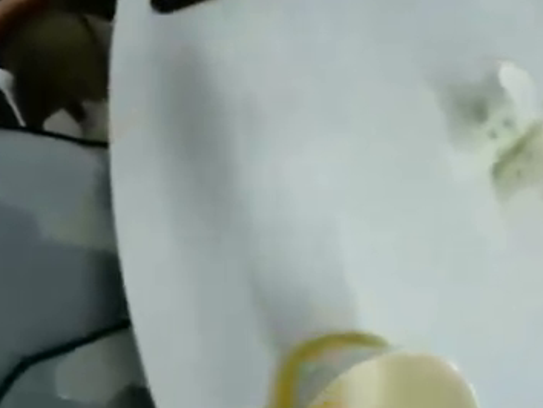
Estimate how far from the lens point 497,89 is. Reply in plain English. The estimated depth of point 497,89 from the camera is 7.7 in.
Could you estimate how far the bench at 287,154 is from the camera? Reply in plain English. The range from the camera to the bench at 287,154 is 10.3 in.
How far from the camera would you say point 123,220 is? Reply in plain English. From where the picture was taken, point 123,220 is about 10.0 in away.
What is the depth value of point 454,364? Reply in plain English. From where the picture was taken, point 454,364 is about 7.9 in away.
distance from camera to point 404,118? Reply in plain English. From the lens, point 404,118 is about 10.6 in away.
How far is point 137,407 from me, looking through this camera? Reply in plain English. Point 137,407 is at a depth of 9.0 in.
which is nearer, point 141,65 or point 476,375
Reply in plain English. Of point 141,65 and point 476,375, the lower depth value goes to point 476,375.
